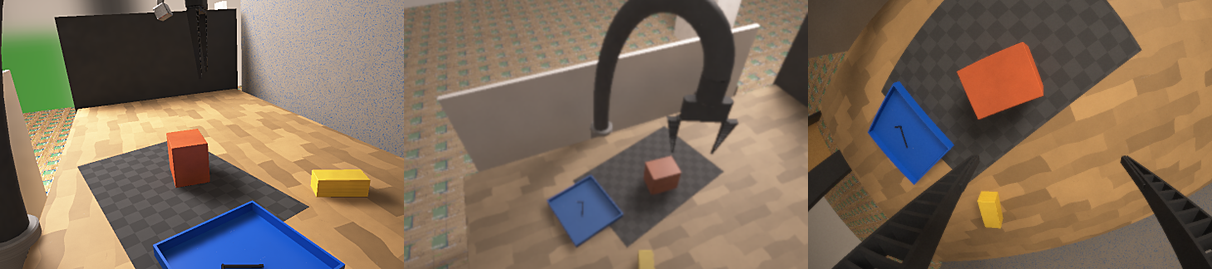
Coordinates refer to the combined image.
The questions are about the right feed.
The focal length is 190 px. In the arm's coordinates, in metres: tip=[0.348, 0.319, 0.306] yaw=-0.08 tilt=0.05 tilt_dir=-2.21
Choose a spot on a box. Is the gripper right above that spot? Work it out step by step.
Box: pixel (1002, 80)
Where the gripper would land: (1046, 97)
Gap right in the picture ≈ -0.057 m
Gap up in the picture ≈ 0.040 m
Picture right, in the arm's axes = (cos(yaw), sin(yaw)) = (cos(-0.08), sin(-0.08)) = (0.997, -0.080)
Picture up, in the arm's axes = (-sin(yaw), cos(yaw)) = (0.080, 0.997)
Move = gap right × picture right + gap up × picture up = -0.057 × (0.997, -0.080) + 0.040 × (0.080, 0.997) = (-0.054, 0.044) m
Target = tip + move = (0.348, 0.319) + (-0.054, 0.044) = (0.294, 0.363) m
Length of the move = √((-0.054)² + 0.044²) = 0.070 m
Lined up (within 0.02 m)? 0.070 ≥ 0.02, so no
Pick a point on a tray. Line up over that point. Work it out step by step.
Tray: pixel (913, 132)
Where the gripper would land: (1046, 97)
Gap right in the picture ≈ -0.286 m
Gap up in the picture ≈ -0.066 m
Picture right, in the arm's axes = (cos(yaw), sin(yaw)) = (cos(-0.08), sin(-0.08)) = (0.997, -0.080)
Picture up, in the arm's axes = (-sin(yaw), cos(yaw)) = (0.080, 0.997)
Move = gap right × picture right + gap up × picture up = -0.286 × (0.997, -0.080) + (-0.066) × (0.080, 0.997) = (-0.290, -0.043) m
Target = tip + move = (0.348, 0.319) + (-0.290, -0.043) = (0.058, 0.276) m
Length of the move = √((-0.290)² + (-0.043)²) = 0.293 m
Already lined up (within 0.02 m)? 0.293 ≥ 0.02, so no
